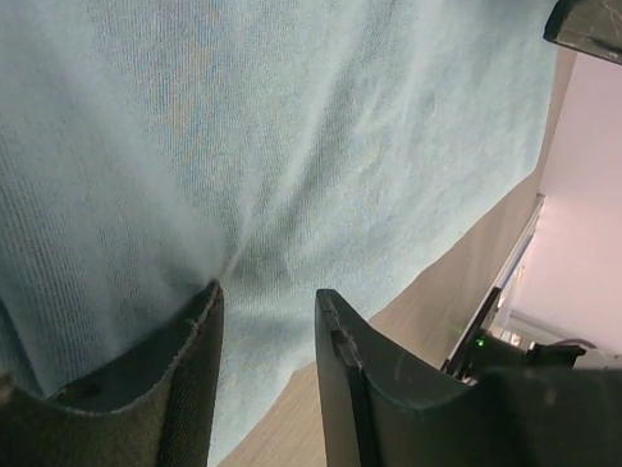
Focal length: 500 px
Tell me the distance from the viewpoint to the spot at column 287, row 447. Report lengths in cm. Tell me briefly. Roughly 26.5 centimetres.
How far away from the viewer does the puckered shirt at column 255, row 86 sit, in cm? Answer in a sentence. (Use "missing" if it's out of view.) That's 12.5 centimetres.
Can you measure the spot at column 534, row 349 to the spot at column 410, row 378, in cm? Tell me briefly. Somewhere around 62.2 centimetres.
